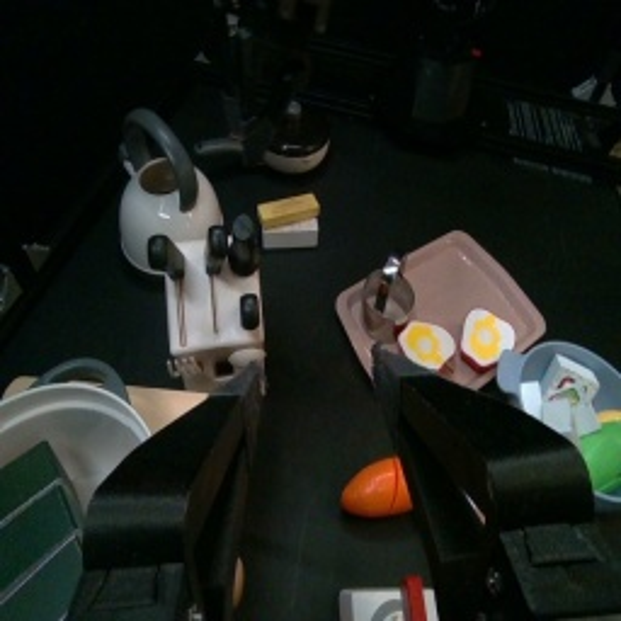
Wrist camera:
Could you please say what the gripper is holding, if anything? Nothing, it appears to be empty
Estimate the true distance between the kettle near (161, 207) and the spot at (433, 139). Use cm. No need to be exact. 43 cm
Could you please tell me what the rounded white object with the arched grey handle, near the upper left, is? A kettle
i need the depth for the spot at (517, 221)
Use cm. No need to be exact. 55 cm
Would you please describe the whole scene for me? Several toy kitchen items are laid out on a dark surface, seen from between two black gripper fingers. On the left are a white vessel with a grey handle, a white block holding black-handled utensils, and a large white container. On the right are a pink tray with a metal cup and two white and yellow pieces, and a blue bowl of assorted items, with an orange piece lying nearer the camera.
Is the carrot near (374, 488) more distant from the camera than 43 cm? no
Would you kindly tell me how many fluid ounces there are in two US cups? 16 fluid ounces
